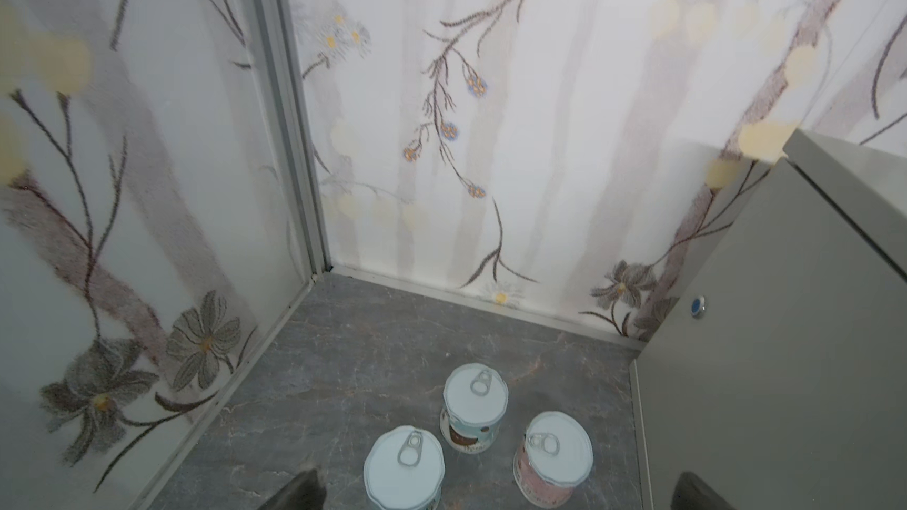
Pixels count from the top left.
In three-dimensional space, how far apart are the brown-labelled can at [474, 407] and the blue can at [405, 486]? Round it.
4 in
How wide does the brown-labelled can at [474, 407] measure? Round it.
3 in
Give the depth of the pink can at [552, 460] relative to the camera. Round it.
14 in
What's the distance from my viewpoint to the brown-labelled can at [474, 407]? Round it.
15 in
